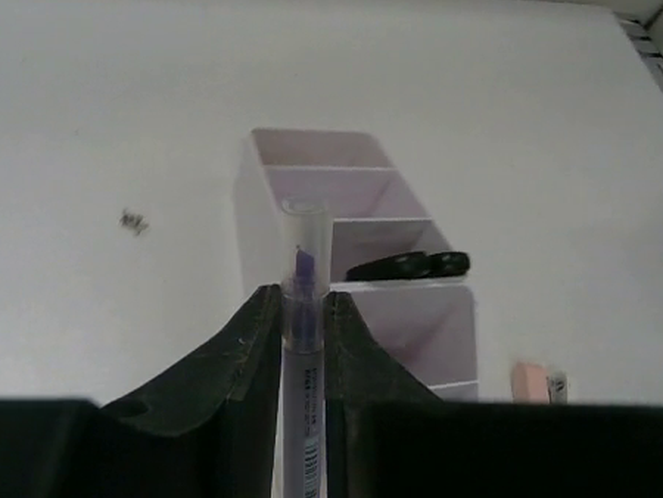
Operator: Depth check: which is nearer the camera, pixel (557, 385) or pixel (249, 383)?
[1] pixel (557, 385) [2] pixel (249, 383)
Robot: 2
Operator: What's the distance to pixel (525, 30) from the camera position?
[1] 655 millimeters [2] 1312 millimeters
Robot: 1
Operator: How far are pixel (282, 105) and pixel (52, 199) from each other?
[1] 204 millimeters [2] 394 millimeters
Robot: 1
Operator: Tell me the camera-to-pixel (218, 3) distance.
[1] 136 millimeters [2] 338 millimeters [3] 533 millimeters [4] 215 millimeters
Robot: 3
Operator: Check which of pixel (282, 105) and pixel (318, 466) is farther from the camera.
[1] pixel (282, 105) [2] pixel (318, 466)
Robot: 1
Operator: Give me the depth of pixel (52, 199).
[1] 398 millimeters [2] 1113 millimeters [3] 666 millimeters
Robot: 1
